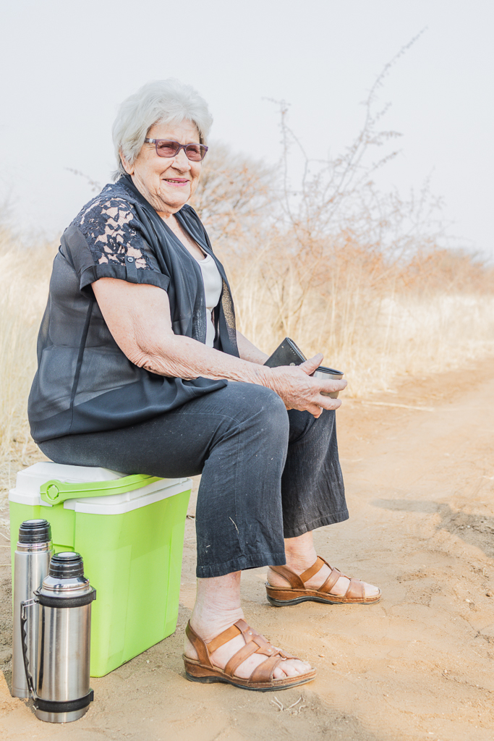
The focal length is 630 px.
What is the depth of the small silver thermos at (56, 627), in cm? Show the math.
Opposite edges: (61, 553), (56, 722)
True span parallel to the image plane ≈ 37.9 cm
Apparent span = √((61 - 56)² + (722 - 553)²) = 169 px
Distance = focal length · true span / apparent span = 630 · 37.9 / 169 = 141.3 cm
